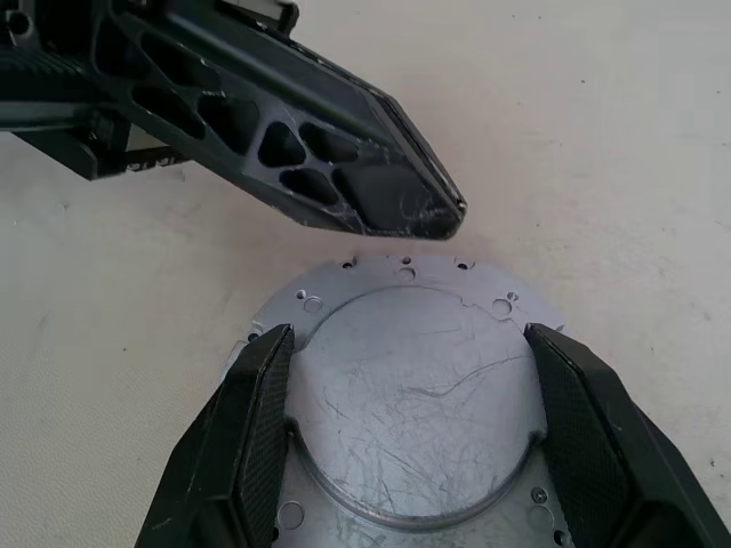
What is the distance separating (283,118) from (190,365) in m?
0.08

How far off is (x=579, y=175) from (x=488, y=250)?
1.79 inches

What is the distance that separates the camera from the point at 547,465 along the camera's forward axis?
0.282 ft

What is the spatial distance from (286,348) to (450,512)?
45 millimetres

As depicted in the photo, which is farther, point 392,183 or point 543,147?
point 543,147

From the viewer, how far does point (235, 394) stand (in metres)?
0.08

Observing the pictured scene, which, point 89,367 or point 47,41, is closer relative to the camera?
point 47,41

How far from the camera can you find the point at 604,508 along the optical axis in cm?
6.6

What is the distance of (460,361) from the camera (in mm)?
97

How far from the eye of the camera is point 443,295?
0.11 m

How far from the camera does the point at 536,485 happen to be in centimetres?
8.3

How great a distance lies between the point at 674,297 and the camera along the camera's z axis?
12.2cm

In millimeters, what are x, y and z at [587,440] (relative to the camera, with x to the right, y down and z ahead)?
(37, 28, 73)

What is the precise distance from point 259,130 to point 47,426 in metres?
0.10

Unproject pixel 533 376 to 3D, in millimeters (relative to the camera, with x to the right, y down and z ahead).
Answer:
(37, 22, 95)

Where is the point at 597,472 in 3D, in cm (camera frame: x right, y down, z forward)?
(3.7, 3.1, 6.9)

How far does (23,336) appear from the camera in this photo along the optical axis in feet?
0.45

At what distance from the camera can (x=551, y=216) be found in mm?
143

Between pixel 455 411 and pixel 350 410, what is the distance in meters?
0.02

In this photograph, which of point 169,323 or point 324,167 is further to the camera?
point 169,323

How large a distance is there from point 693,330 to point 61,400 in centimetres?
17.0
